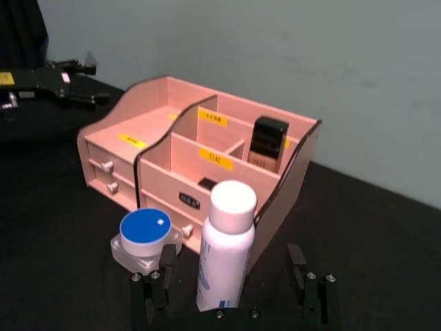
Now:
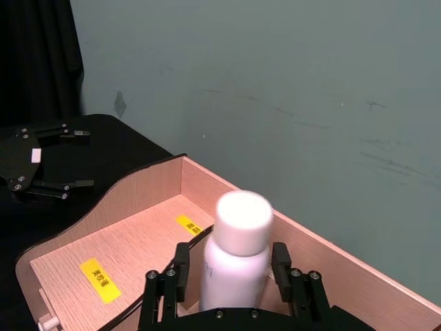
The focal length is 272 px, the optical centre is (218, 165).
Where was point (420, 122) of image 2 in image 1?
[312, 41]
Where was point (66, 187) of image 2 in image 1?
[92, 97]
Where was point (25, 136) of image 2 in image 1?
[53, 66]
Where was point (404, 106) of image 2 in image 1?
[303, 32]
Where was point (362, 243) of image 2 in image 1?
hidden
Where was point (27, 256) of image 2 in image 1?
[82, 132]
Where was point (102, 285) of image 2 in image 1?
[134, 142]
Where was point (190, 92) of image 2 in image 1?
[158, 43]
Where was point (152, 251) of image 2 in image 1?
[158, 129]
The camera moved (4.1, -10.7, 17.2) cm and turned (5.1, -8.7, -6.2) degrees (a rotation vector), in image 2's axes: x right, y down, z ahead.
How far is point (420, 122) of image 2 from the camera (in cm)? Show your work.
In image 1: (312, 41)
Lens distortion: small
With the camera's turn undone = (312, 41) rotated by (-5.1, 8.7, 6.2) degrees = (369, 75)
Shift in x = 369 - 420 = -51 px
Pixels from centre = 369 - 218 = 151 px
Depth = (focal length * move right - pixels from centre * move ahead) / shift = (272 * 4.1 - 151 * 17.2) / (-51) = (1115.2 - 2597.2) / (-51) = -1482 / (-51) = 29.1 cm
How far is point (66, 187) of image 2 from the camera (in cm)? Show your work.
In image 1: (92, 97)
Lens distortion: small
With the camera's turn undone = (92, 97) rotated by (-5.1, 8.7, 6.2) degrees = (147, 115)
Shift in x = 147 - 66 = 81 px
Pixels from centre = 147 - 218 = -71 px
Depth = (focal length * move right - pixels from centre * move ahead) / shift = (272 * 4.1 - (-71) * 17.2) / 81 = (1115.2 - (-1221.2)) / 81 = 2336.4 / 81 = 28.8 cm
